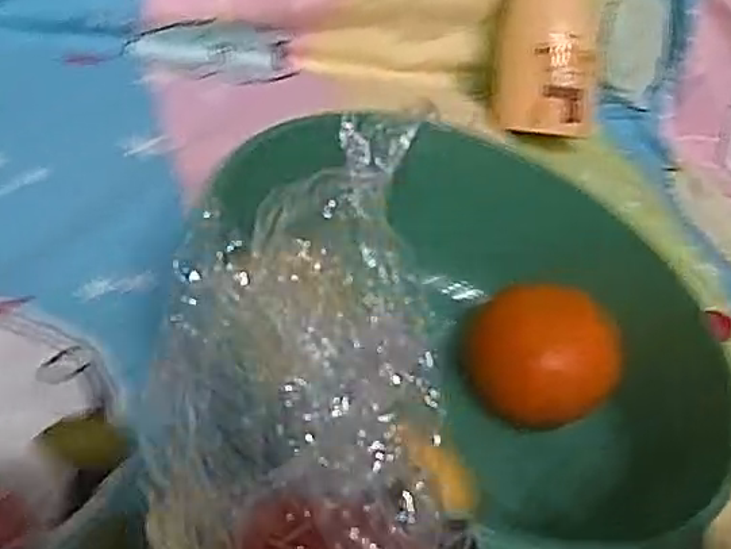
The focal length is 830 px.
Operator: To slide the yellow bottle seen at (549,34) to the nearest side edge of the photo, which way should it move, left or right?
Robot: right
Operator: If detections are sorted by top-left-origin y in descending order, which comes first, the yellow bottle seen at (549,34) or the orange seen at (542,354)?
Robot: the orange
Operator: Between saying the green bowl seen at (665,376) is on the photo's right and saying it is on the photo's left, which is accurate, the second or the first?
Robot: the first
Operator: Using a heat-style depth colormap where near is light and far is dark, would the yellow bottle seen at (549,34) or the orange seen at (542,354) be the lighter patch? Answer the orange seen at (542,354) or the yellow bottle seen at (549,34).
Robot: the orange
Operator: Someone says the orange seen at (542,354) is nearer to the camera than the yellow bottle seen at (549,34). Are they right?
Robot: yes
